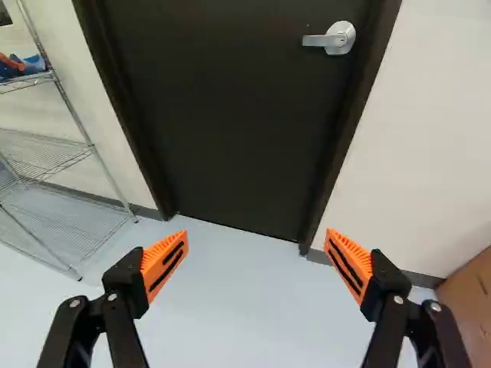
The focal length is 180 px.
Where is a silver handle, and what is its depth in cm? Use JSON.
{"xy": [329, 40], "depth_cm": 48.6}
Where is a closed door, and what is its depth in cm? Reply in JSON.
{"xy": [229, 115], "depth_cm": 75.0}
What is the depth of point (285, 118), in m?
0.69
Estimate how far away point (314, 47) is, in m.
0.54
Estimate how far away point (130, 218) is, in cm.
119.8
